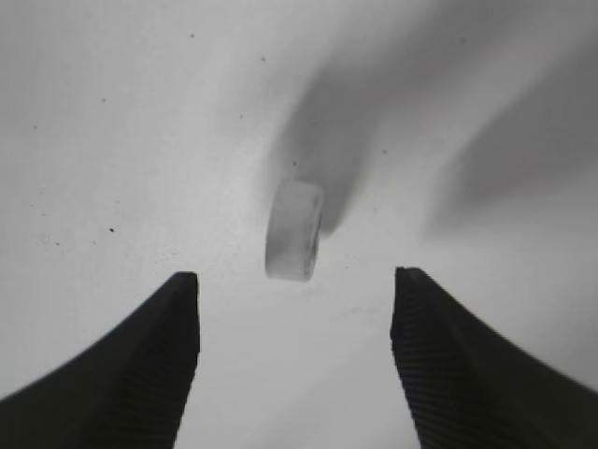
Estimate the distance between the camera and pixel [407, 366].
A. 21.1 cm B. 10.7 cm
B

From the viewpoint of this shot, is pixel [209, 87] under 30 cm away?
A. No B. Yes
B

Which is nearer in depth, pixel [337, 348] or pixel [141, 108]?
A. pixel [337, 348] B. pixel [141, 108]
B

At what distance from the camera does pixel [76, 396] appear?
A. 4.4 cm B. 10.3 cm C. 6.8 cm
C

Can you measure pixel [76, 396] to pixel [337, 348]?
A. 6.6 cm B. 11.7 cm
B

Range to pixel [405, 124]?
A. 12.8 cm B. 3.6 cm C. 6.8 cm
A

Tell me the distance between pixel [141, 108] and pixel [405, 124].
A. 8.2 cm B. 22.8 cm C. 13.7 cm D. 4.9 cm
A

I want to know how far pixel [186, 106] is from the camera.
A. 7.5 cm B. 2.1 cm C. 4.0 cm D. 14.2 cm
D

